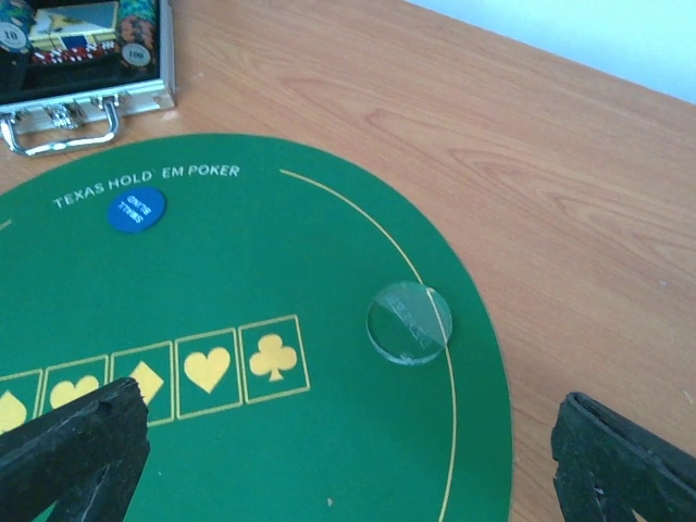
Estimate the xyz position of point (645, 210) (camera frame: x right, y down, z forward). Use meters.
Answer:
(0.252, -0.041, 0.357)

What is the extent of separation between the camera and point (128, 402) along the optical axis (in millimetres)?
89

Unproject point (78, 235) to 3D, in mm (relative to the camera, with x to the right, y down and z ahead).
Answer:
(-226, -20, 354)

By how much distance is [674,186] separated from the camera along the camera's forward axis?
14.56 inches

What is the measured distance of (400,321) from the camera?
30.1 cm

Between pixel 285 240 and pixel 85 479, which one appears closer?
pixel 85 479

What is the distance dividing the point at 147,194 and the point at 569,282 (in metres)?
0.357

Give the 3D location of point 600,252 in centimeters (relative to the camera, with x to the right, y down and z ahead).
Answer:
(20.2, -0.5, 33.6)

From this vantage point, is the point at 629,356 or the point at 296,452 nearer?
the point at 296,452

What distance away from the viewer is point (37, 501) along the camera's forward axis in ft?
0.214

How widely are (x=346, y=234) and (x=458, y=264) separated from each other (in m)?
0.092

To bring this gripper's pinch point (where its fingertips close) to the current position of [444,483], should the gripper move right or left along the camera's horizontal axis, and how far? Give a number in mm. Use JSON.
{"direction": "right", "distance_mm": 56}

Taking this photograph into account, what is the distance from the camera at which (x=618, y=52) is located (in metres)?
0.453

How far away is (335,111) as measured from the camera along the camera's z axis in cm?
43.1

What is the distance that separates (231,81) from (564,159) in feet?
1.149

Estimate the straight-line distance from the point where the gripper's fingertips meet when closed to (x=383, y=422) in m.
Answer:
0.192

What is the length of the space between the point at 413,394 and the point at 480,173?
0.687 ft

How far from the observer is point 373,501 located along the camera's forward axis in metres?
0.249

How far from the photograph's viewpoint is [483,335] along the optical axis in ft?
0.987

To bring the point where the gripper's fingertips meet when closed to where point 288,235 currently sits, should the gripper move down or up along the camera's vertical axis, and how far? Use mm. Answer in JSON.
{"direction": "up", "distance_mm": 52}

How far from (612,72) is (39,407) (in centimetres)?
61.8

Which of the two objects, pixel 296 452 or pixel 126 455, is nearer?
pixel 126 455

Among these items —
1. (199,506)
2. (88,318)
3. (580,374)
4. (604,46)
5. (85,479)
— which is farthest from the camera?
(604,46)

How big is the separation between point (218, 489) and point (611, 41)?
0.552m

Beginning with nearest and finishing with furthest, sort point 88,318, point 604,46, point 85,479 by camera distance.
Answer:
1. point 85,479
2. point 88,318
3. point 604,46

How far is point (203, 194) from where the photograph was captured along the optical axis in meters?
0.375

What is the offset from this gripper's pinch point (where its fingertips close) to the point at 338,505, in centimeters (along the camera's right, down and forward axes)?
(-0.7, 11.2, 15.3)
